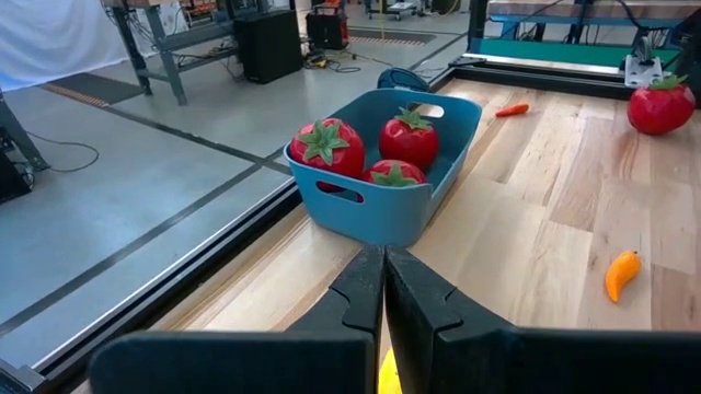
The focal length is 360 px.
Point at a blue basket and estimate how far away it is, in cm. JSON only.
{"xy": [383, 220], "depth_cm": 29.2}
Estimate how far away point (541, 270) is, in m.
0.30
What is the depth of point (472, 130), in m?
0.39
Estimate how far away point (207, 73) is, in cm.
403.1
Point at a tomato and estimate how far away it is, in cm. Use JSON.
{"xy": [408, 136], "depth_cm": 38.7}
